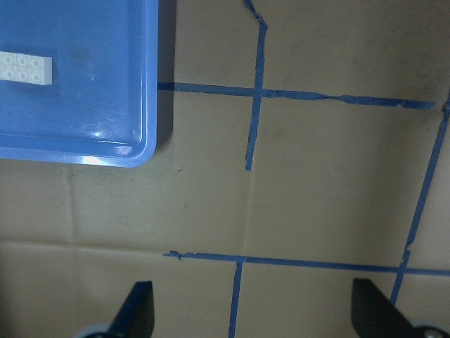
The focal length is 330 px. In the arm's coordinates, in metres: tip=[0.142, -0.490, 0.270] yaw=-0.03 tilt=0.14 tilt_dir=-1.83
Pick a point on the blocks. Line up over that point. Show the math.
Blocks: pixel (25, 69)
Where the gripper would land: (242, 161)
Offset right in the picture ≈ -0.255 m
Offset up in the picture ≈ 0.120 m
Picture right, in the arm's axes = (cos(yaw), sin(yaw)) = (cos(-0.03), sin(-0.03)) = (1.000, -0.030)
Picture up, in the arm's axes = (-sin(yaw), cos(yaw)) = (0.030, 1.000)
Move = offset right × picture right + offset up × picture up = -0.255 × (1.000, -0.030) + 0.120 × (0.030, 1.000) = (-0.251, 0.128) m
Goal = tip + move = (0.142, -0.490) + (-0.251, 0.128) = (-0.109, -0.362) m
Length of the move = √((-0.251)² + 0.128²) = 0.282 m
Already lined up (within 0.02 m)? 0.282 ≥ 0.02, so no
